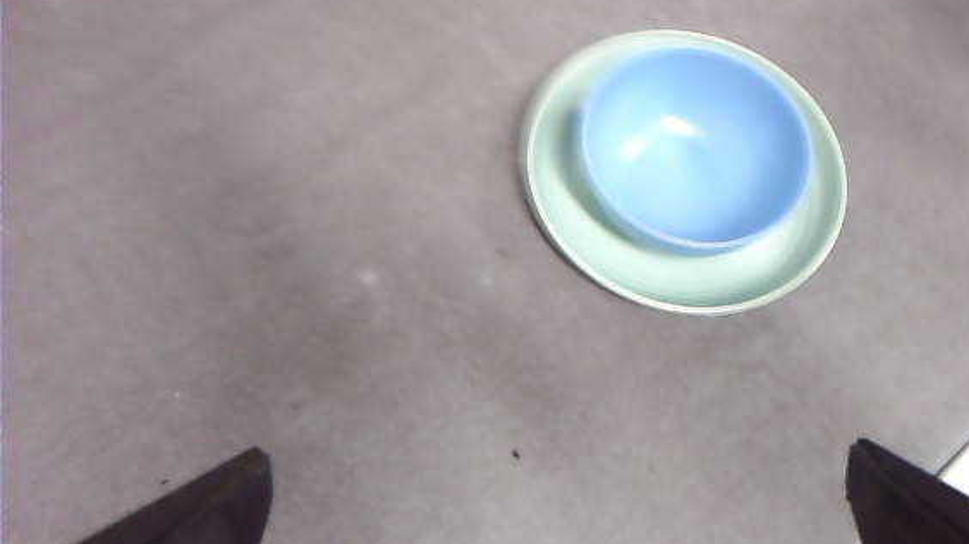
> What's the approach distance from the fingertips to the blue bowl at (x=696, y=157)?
Approx. 39.7 cm.
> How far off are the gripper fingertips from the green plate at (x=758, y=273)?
Approx. 38.0 cm.
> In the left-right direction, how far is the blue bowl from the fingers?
Right by 8.6 cm.
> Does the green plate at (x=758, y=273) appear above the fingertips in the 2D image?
Yes.
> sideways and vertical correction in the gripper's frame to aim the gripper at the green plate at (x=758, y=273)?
Right by 12.0 cm; down by 9.5 cm.
